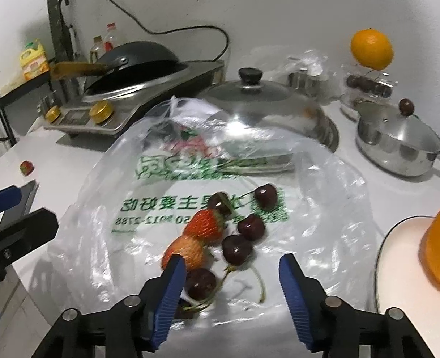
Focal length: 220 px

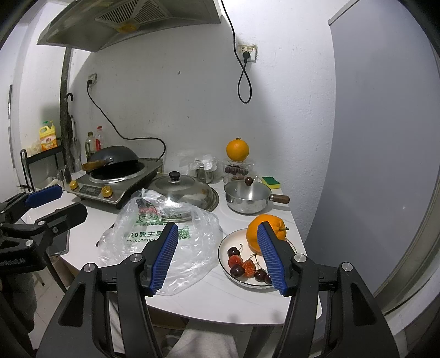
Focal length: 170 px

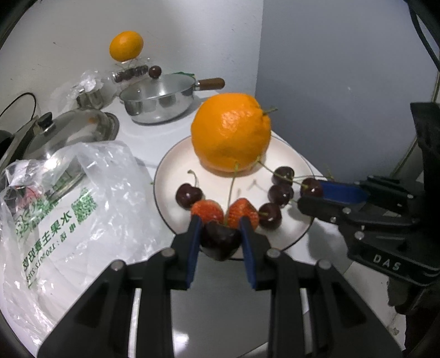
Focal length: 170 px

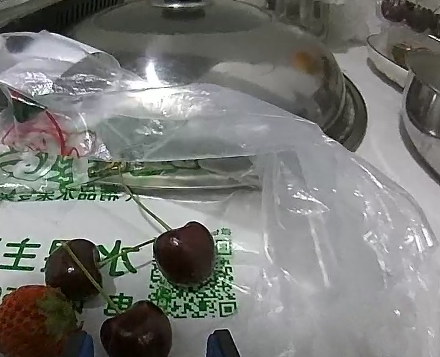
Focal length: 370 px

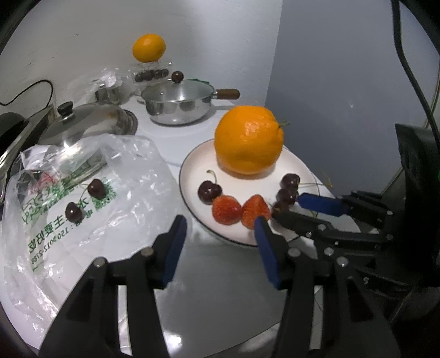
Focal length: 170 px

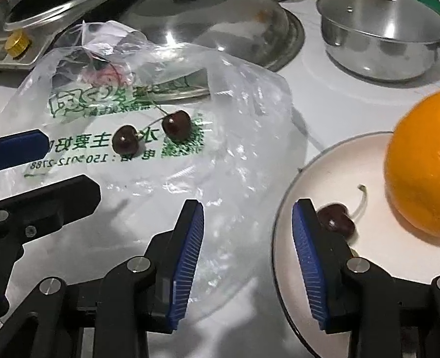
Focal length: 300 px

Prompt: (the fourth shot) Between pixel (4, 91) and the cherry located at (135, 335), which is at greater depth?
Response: Between pixel (4, 91) and the cherry located at (135, 335), the one lying at greater depth is pixel (4, 91).

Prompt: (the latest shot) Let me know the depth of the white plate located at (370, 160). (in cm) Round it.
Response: By my estimate, the white plate located at (370, 160) is 21 cm from the camera.

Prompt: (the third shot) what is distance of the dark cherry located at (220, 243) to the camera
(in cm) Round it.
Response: The depth of the dark cherry located at (220, 243) is 10 cm.

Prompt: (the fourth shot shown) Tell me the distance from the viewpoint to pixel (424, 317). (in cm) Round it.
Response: The camera sees pixel (424, 317) at a depth of 10 cm.

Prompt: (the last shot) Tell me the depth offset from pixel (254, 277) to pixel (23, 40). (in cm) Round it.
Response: How much farther pixel (23, 40) is than pixel (254, 277) from the camera: 13 cm.

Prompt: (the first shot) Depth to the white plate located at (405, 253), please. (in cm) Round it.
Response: The range from the camera to the white plate located at (405, 253) is 16 cm.

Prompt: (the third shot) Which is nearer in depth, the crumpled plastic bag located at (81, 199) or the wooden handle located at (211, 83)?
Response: Looking at the crumpled plastic bag located at (81, 199) and the wooden handle located at (211, 83), the camera sits closer to the crumpled plastic bag.

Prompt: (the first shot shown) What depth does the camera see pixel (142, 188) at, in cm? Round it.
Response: Relative to the camera, pixel (142, 188) sits at a depth of 28 cm.

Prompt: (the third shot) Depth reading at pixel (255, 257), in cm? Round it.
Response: The estimated depth of pixel (255, 257) from the camera is 8 cm.

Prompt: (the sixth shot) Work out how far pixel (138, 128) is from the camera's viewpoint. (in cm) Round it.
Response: The distance between the lens and pixel (138, 128) is 30 cm.

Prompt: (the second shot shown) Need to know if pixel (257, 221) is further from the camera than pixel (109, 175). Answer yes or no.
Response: no

